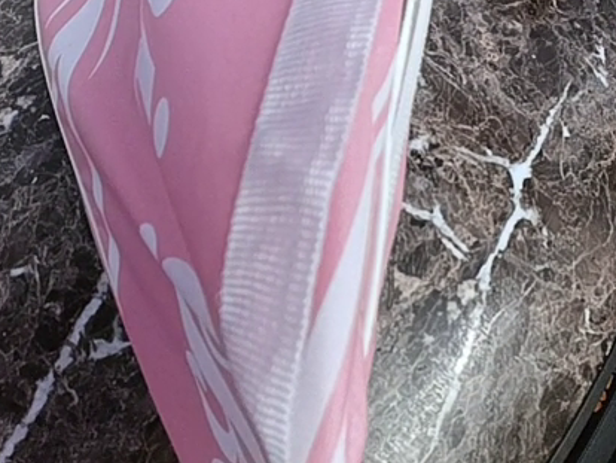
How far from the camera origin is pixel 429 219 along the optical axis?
0.263 metres

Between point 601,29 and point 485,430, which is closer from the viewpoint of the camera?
point 485,430

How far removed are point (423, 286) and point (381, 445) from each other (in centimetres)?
8.1

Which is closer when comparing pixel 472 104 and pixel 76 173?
pixel 76 173

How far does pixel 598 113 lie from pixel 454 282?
0.599 feet

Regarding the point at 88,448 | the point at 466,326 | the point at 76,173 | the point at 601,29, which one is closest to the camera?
the point at 88,448

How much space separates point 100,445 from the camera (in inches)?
7.76

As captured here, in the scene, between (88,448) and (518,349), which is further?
(518,349)

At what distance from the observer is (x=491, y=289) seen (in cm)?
25.8

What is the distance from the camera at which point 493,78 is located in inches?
11.99

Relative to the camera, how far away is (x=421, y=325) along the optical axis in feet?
0.802

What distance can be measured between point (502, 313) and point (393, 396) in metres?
0.075

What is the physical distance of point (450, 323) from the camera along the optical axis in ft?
0.812

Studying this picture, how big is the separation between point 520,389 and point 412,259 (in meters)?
0.090

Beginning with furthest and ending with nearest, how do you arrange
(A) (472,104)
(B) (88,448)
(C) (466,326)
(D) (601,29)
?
(D) (601,29), (A) (472,104), (C) (466,326), (B) (88,448)

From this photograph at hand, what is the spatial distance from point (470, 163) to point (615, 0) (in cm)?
27.1

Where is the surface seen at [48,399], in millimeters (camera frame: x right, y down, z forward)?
(-113, 76, 198)

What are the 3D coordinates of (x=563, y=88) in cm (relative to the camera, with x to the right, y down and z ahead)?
(17.9, -9.7, 31.7)

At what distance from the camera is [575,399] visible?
24.8 cm

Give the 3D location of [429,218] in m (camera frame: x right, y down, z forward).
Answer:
(0.063, -0.007, 0.263)

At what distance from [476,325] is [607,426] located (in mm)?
108

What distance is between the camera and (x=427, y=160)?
0.900ft

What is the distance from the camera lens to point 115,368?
209 mm
